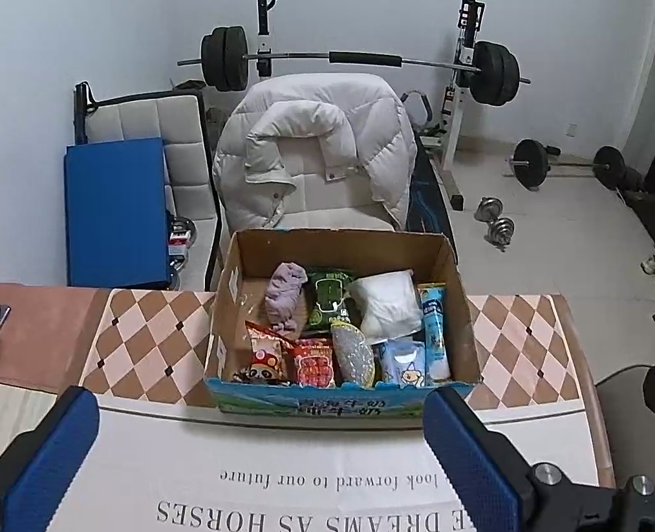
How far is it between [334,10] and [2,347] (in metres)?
1.984

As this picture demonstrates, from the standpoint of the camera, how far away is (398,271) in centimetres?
62.1

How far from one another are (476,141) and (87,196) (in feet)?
7.241

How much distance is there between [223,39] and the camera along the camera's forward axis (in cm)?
147.6

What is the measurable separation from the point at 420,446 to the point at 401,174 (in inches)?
32.72

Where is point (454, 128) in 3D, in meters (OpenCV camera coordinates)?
(0.692, -0.711, 1.939)

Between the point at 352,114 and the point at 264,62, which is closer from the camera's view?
the point at 352,114

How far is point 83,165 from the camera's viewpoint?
0.932m

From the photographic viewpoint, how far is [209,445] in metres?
0.471

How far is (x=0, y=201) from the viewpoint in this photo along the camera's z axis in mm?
659

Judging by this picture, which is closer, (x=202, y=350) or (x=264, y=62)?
(x=202, y=350)

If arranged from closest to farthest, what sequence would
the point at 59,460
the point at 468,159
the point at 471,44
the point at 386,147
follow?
the point at 59,460 → the point at 386,147 → the point at 471,44 → the point at 468,159

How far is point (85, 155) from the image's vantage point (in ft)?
3.057

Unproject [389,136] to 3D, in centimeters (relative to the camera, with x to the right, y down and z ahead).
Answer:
(18.5, -36.5, 108.6)

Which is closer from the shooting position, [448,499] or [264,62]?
[448,499]

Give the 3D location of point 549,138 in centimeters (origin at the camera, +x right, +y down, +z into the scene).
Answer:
(153.9, -84.3, 229.1)

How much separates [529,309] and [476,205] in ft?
4.746

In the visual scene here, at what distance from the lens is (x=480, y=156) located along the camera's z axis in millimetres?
2339

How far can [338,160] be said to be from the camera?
44.54 inches

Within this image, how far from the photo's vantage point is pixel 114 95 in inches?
45.65

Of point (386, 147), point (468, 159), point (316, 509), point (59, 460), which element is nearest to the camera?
point (59, 460)

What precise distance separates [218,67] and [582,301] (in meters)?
1.957

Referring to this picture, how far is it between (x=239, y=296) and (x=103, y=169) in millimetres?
667
